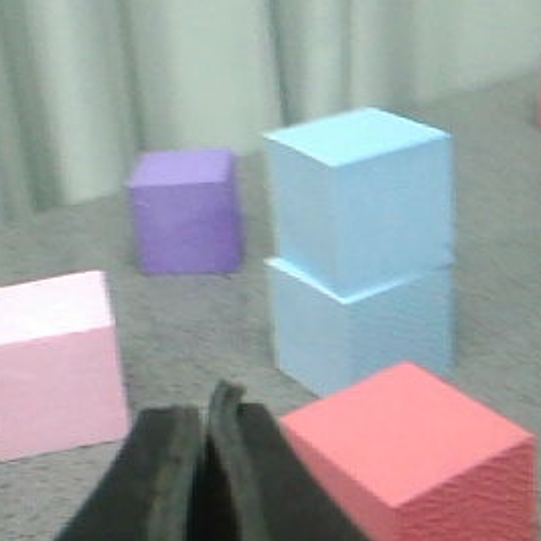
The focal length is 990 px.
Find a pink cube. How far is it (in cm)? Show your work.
Pixel: (43, 337)
Opposite edges: (32, 283), (61, 448)
Apparent size = sqrt((61 - 32)^2 + (448 - 283)^2) = 168 px
True size: about 7.9 cm
Depth = focal length * true size / apparent size = 990 * 7.9 / 168 = 46.6 cm
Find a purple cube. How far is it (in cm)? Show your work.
Pixel: (187, 215)
Opposite edges: (180, 149), (191, 273)
Apparent size = sqrt((191 - 180)^2 + (273 - 149)^2) = 124 px
True size: about 8.0 cm
Depth = focal length * true size / apparent size = 990 * 8.0 / 124 = 63.9 cm
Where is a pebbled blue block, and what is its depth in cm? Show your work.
Pixel: (363, 179)
Opposite edges: (272, 212), (453, 190)
Apparent size = sqrt((453 - 272)^2 + (212 - 190)^2) = 182 px
True size: about 8.0 cm
Depth = focal length * true size / apparent size = 990 * 8.0 / 182 = 43.5 cm
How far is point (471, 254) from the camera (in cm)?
58.7
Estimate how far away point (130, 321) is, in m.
0.557
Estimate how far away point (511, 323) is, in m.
0.508
